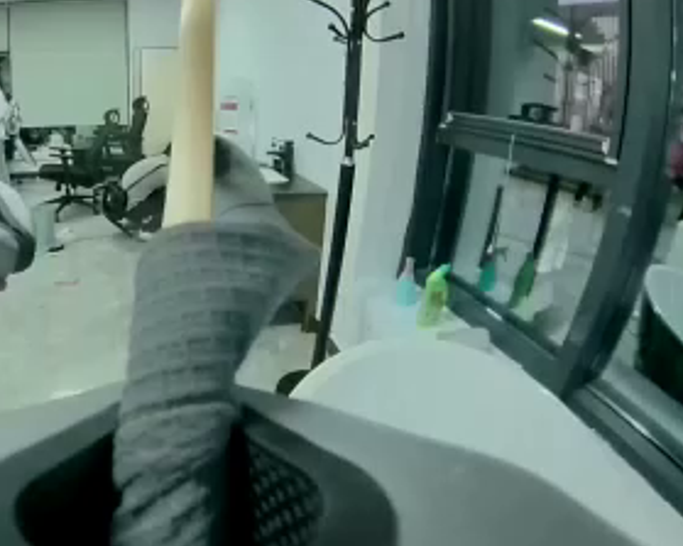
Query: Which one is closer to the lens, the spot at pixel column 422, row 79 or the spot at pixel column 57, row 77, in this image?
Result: the spot at pixel column 422, row 79
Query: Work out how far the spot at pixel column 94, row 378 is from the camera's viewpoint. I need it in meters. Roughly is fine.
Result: roughly 1.3m
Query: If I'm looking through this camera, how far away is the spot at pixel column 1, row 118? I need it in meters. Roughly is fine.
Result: roughly 2.4m
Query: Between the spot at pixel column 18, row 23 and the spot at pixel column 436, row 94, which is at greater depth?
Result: the spot at pixel column 18, row 23
